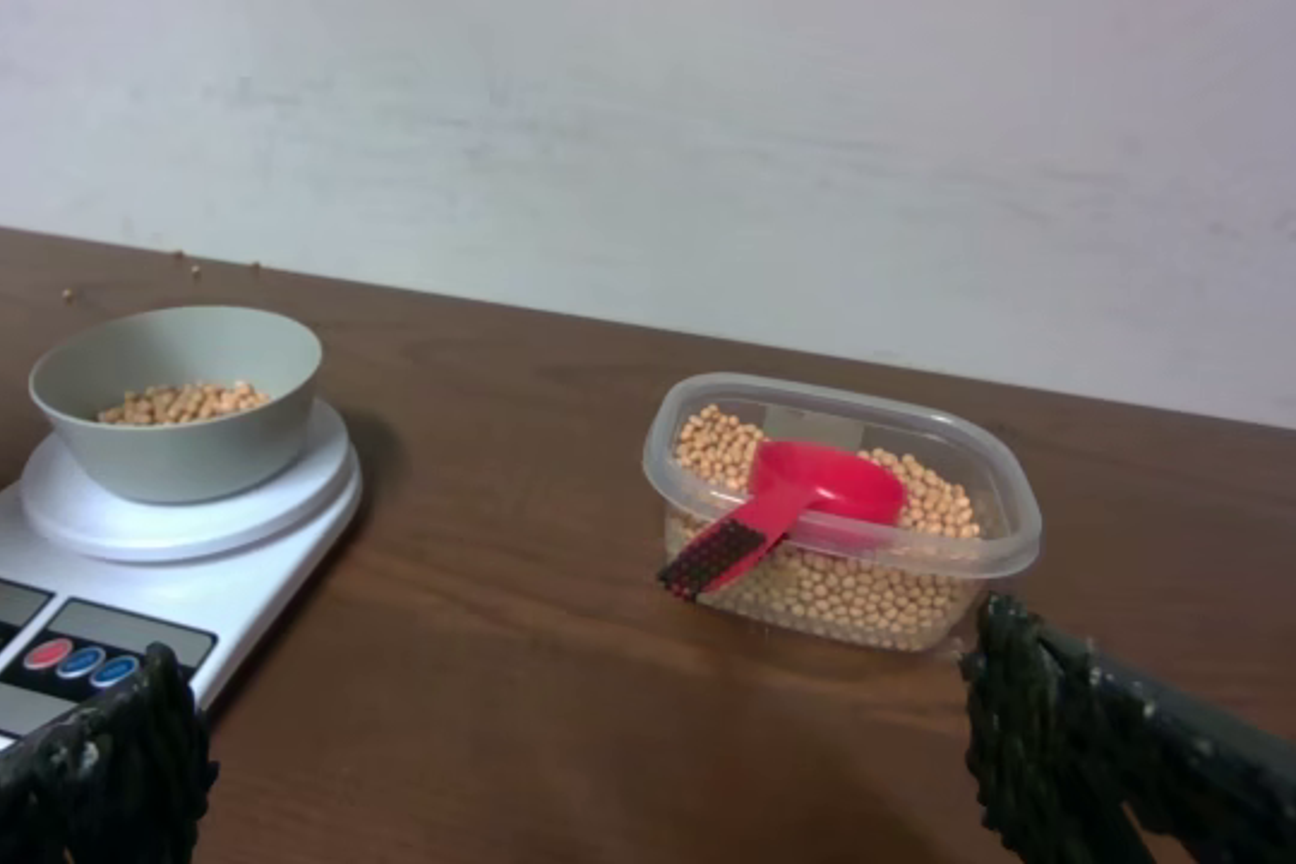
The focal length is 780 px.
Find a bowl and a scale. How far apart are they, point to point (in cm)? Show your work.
Bowl: at (178, 464), depth ≈ 31.1 cm
Scale: at (8, 622), depth ≈ 29.4 cm
Gap across the image ≈ 8.3 cm
Depth gap = 31.1 − 29.4 = 1.7 cm
Straight-line distance = √(gap across the image² + depth gap²) = √(8.3² + 1.7²) = 8.5 cm
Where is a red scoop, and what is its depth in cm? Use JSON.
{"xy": [810, 476], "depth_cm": 32.5}
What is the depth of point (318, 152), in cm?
61.8
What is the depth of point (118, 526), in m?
0.319
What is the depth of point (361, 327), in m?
0.592
